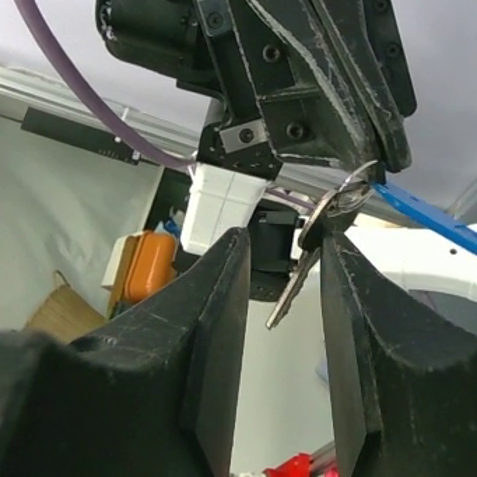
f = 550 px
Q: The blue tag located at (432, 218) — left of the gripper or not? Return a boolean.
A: false
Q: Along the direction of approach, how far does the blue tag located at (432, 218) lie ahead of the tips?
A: 1.3 cm
